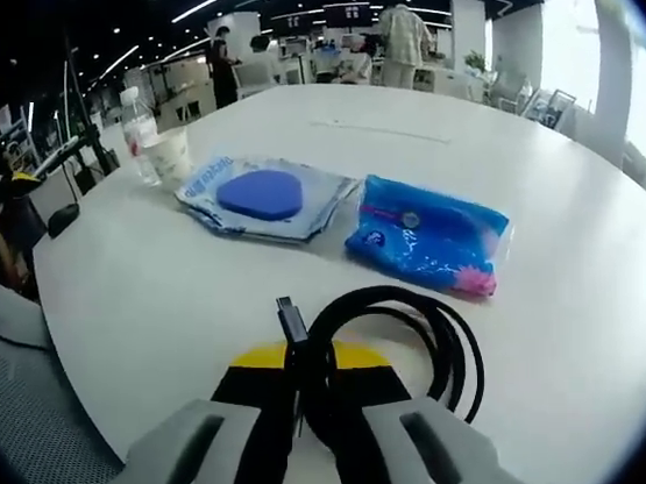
Question: Could you estimate how far point (445, 277) is from the camera?
Answer: Approximately 17.1 cm

Question: So which is further, point (474, 277) or point (112, 223)?
Answer: Point (112, 223)

Question: Point (250, 155) or point (331, 222): which one is nearer the camera?
Answer: Point (331, 222)

